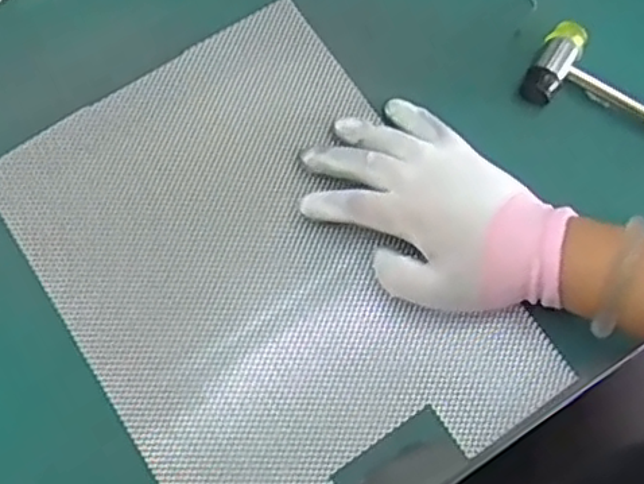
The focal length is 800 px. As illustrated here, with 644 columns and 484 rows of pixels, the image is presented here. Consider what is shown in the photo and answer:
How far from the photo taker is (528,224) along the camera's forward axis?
48.8cm

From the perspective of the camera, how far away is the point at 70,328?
513mm

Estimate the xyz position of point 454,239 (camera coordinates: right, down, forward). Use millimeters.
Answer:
(81, -2, 486)

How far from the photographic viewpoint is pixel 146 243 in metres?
0.536

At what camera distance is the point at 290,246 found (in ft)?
1.738

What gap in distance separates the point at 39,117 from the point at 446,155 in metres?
0.284

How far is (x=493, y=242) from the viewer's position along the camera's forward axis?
1.589 feet

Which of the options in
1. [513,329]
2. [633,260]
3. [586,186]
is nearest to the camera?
[633,260]

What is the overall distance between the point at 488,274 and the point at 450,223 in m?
0.038

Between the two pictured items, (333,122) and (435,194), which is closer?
(435,194)

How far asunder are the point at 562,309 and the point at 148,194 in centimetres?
27.9

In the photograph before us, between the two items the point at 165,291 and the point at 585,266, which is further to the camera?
the point at 165,291

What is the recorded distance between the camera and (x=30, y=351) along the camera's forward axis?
1.648ft

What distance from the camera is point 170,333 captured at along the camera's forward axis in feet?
1.712

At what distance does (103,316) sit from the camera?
51.9cm

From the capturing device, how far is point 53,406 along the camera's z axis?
48.9 centimetres

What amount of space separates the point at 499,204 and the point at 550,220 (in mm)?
34

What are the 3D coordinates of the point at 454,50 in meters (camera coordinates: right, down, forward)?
(0.100, -0.145, 0.596)

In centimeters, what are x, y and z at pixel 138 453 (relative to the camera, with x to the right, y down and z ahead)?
(-11.1, 12.7, 49.4)

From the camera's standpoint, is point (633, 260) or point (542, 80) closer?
point (633, 260)

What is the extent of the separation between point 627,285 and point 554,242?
4.8cm

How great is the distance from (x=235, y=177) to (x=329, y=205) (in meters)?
0.075

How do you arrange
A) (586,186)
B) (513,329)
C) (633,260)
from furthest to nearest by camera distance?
(586,186) > (513,329) > (633,260)
